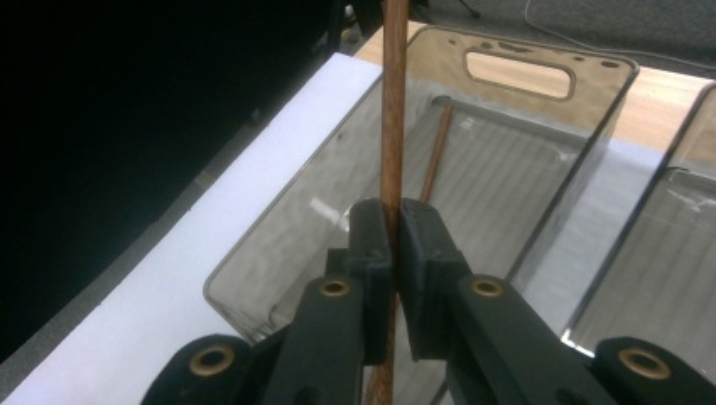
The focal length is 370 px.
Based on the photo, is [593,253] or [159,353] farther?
[159,353]

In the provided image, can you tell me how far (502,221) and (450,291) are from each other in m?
0.214

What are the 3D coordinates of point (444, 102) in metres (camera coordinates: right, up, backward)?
(0.081, 0.093, -0.341)

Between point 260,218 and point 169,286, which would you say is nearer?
point 260,218

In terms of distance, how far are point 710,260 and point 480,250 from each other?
0.128 meters

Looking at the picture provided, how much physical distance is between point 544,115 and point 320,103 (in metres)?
0.223

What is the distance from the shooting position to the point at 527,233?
25.7 centimetres

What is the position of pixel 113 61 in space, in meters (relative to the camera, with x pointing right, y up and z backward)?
(-0.329, 0.191, -0.493)

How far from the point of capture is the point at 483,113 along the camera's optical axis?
321 mm

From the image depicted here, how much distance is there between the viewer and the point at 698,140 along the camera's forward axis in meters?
0.224

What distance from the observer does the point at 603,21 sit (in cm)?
113.7

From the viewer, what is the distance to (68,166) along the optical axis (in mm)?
507

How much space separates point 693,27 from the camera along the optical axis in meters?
1.035

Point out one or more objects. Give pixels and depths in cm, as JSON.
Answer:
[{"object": "upright chopstick", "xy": [392, 110], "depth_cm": 8.1}]

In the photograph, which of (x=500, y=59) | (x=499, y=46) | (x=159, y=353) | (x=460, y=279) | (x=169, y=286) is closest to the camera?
(x=460, y=279)

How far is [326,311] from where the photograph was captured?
63mm

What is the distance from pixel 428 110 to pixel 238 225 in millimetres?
210

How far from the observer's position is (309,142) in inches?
14.86
